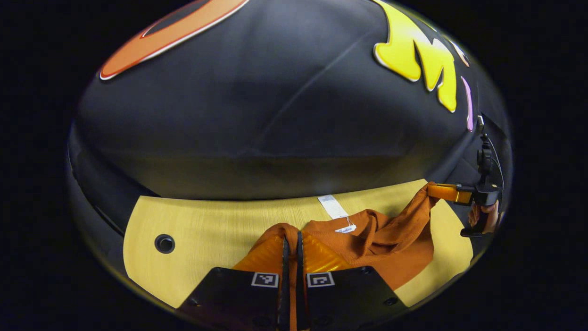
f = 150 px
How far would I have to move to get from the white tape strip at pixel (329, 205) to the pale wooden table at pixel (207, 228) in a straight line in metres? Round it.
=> ~0.27 meters
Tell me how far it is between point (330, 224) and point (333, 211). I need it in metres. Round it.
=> ~0.04 meters
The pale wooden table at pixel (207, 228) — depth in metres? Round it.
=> ~0.23 meters
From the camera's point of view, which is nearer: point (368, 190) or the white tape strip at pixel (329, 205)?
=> the white tape strip at pixel (329, 205)
